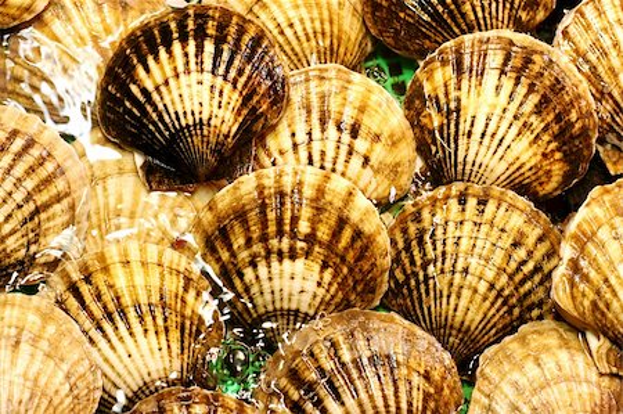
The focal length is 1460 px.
Input: Tell me how wide the dark brown shell seen at <191, 87> is.
Output: 10.4 cm
Input: Tell me how wide the brown and cream shell seen at <292, 247> is.
Output: 10.7 cm
Input: What's the depth of the dark brown shell seen at <191, 87> in this frame?
Output: 80.1 cm
Input: What's the camera depth reading for the brown and cream shell seen at <292, 247>?
Output: 79.4 cm
